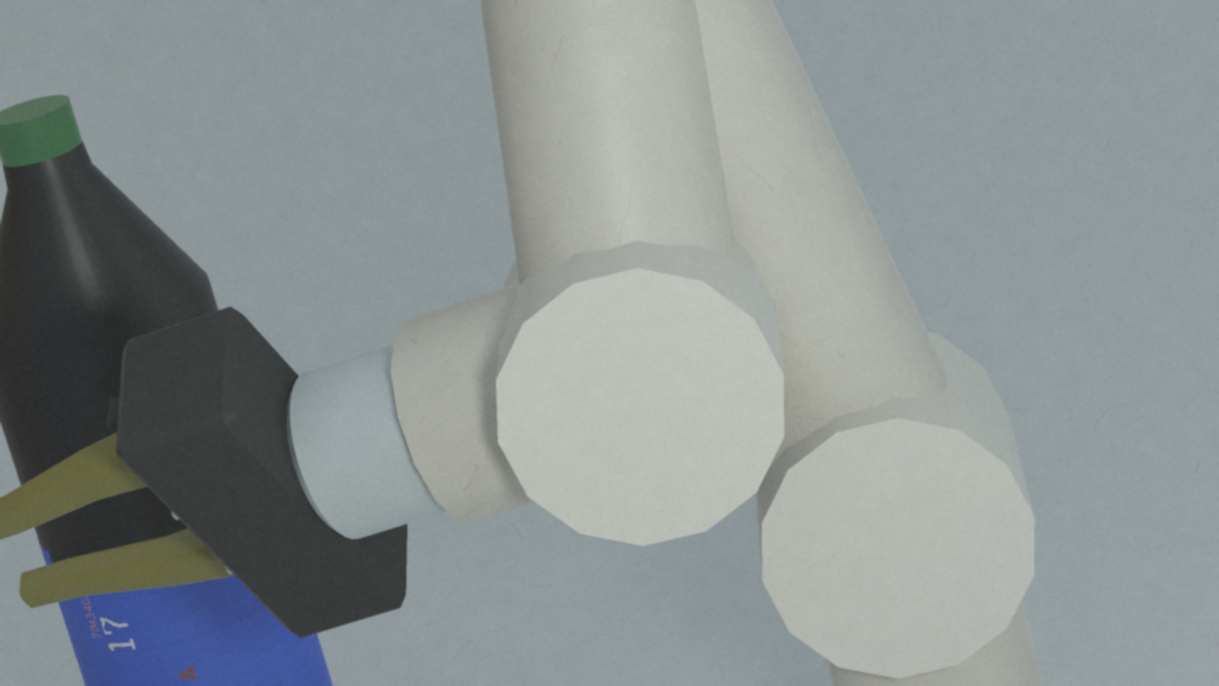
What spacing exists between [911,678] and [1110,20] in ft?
3.617

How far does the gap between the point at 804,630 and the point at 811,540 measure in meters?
0.031

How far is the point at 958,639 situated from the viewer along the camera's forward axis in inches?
56.30

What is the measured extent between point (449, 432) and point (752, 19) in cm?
16.0

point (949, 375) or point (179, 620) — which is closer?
point (949, 375)

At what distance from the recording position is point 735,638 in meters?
1.792

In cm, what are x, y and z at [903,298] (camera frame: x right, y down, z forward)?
(9.5, -1.4, 143.3)

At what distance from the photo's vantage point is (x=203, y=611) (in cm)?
161.3

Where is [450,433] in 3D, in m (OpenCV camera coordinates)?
(-0.049, 0.028, 1.380)

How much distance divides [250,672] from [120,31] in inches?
60.99

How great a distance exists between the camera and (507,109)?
1.378 metres

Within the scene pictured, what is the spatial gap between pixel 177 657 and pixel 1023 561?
1.153 feet

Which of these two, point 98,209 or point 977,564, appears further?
point 98,209

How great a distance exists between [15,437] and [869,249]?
35.7cm

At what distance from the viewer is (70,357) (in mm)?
1580

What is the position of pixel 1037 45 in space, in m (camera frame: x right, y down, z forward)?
(0.239, -0.166, 2.489)

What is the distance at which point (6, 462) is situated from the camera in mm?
2260

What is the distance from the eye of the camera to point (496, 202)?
247.4 centimetres

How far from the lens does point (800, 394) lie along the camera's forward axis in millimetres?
1420

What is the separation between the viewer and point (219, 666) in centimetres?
162.0

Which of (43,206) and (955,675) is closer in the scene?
(955,675)
